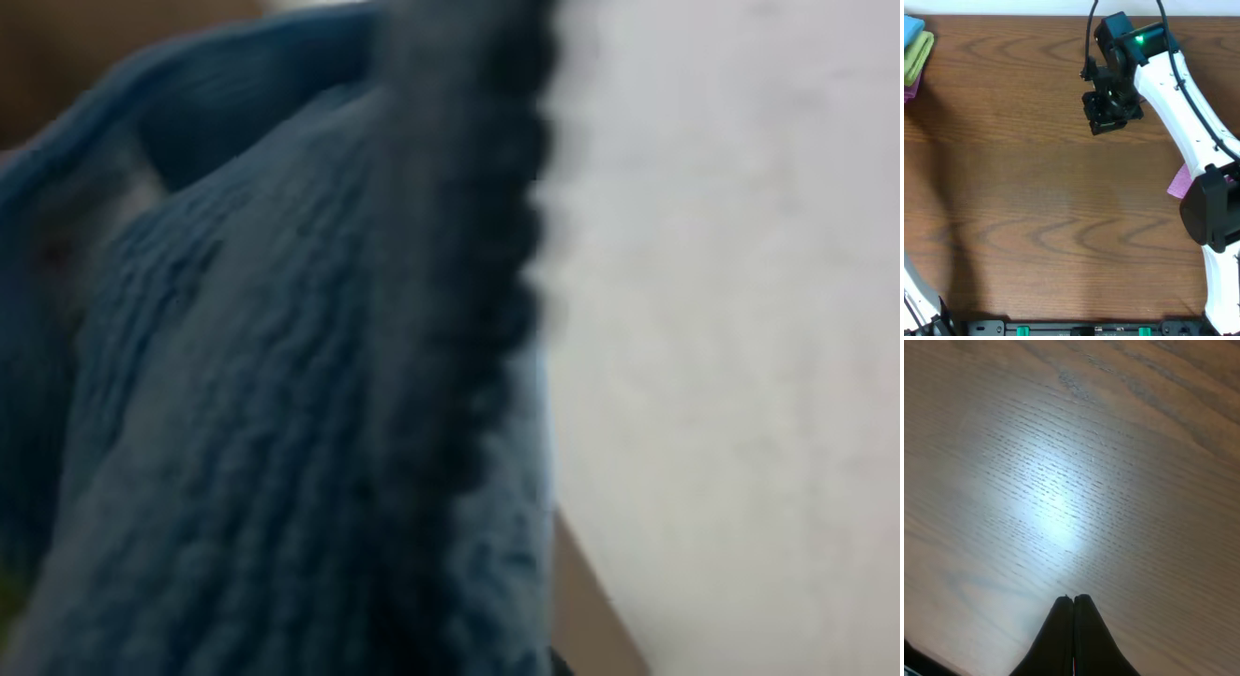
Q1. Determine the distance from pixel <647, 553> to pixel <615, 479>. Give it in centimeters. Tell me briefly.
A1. The estimated distance from pixel <615, 479> to pixel <647, 553> is 9.0 centimetres.

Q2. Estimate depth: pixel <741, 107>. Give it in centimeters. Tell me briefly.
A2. Pixel <741, 107> is at a depth of 22.2 centimetres.

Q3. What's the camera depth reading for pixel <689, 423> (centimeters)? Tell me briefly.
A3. The camera is separated from pixel <689, 423> by 34.1 centimetres.

